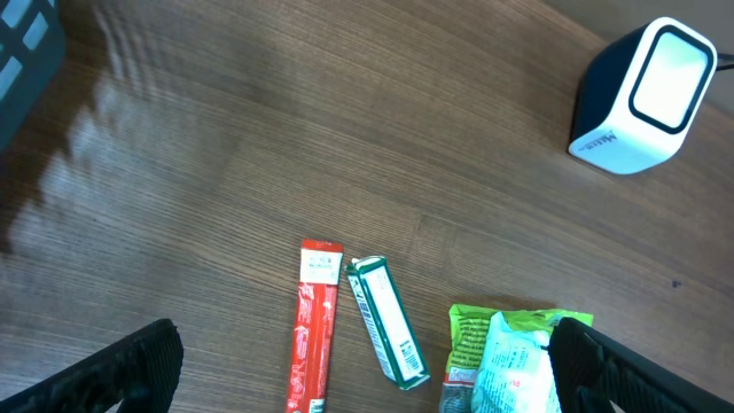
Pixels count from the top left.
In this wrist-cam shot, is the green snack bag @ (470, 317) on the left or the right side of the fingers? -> Relative to the gripper, the green snack bag @ (470, 317) is on the right.
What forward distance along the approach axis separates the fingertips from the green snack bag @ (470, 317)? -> Ignoring sideways offset, the green snack bag @ (470, 317) is ahead of the fingertips along the approach axis by 16.6 centimeters.
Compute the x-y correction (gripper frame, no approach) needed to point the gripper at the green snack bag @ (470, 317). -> The in-plane displacement from the gripper axis to the green snack bag @ (470, 317) amounts to 8.5 centimeters right and 14.4 centimeters down.
